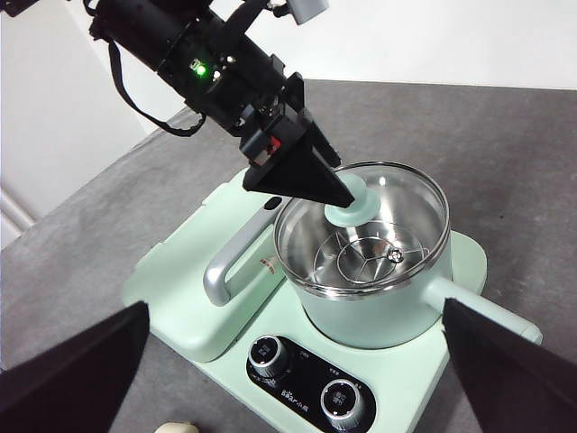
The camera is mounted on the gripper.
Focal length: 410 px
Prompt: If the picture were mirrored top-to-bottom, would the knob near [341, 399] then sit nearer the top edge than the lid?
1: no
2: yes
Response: 2: yes

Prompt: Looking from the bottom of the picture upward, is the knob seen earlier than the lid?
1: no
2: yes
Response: 2: yes

